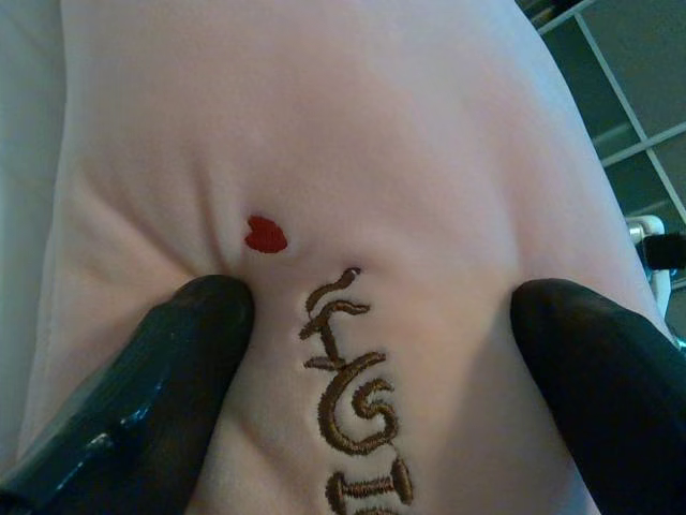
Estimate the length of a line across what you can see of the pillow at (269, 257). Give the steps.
Real size ≈ 14.3 cm
Opposite edges: (46, 257), (637, 257)
Size in pixels = 637 − 46 = 591 px
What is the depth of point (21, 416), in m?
0.090
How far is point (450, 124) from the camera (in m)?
0.099
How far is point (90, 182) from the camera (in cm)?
9.3
